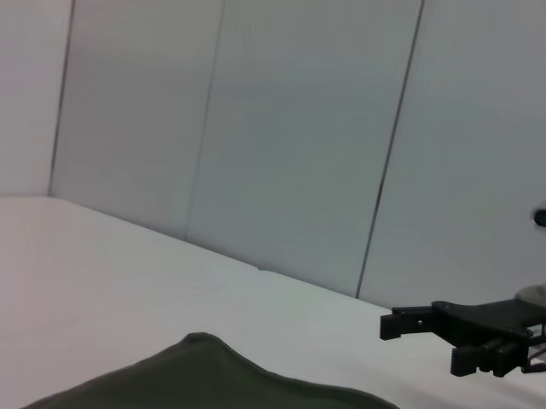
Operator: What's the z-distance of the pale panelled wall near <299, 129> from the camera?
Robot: 928 millimeters
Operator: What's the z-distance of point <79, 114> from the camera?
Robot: 1147 millimeters
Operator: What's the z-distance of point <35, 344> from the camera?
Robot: 501 millimeters
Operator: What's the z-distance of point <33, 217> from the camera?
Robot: 985 millimeters
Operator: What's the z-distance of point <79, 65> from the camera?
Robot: 1140 millimeters
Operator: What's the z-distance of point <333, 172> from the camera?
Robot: 905 millimeters
